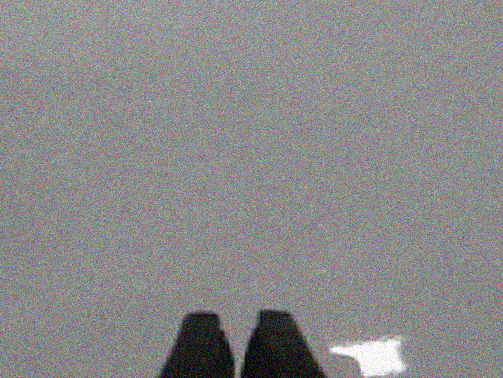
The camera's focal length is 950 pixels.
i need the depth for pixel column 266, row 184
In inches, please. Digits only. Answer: 6.6
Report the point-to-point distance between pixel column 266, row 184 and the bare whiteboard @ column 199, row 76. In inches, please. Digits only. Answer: 0.9
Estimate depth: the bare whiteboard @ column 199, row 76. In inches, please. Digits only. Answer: 6.6
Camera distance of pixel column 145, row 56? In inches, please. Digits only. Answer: 6.6
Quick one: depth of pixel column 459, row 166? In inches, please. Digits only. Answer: 6.6
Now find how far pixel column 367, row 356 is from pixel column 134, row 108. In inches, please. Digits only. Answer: 2.3
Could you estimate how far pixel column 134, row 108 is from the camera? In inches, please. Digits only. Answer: 6.6
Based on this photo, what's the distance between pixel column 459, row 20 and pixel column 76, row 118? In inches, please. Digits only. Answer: 2.8
